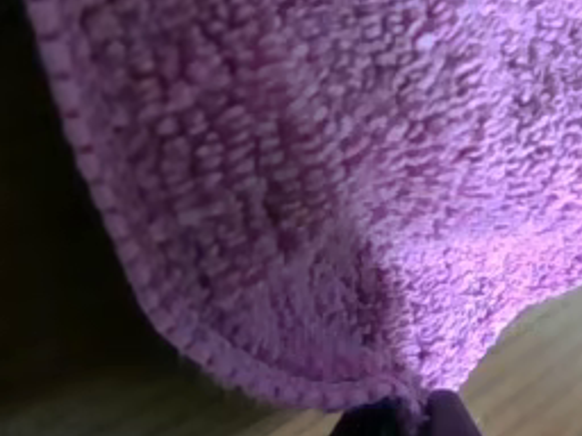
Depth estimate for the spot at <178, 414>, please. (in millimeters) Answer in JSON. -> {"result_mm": 88}
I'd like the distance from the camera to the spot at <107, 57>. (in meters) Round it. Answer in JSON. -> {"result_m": 0.07}
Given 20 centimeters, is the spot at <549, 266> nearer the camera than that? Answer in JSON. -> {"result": true}
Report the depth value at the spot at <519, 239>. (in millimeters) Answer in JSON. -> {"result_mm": 116}
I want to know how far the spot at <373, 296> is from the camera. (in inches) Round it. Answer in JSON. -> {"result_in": 4}
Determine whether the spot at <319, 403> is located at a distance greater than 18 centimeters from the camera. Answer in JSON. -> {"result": false}
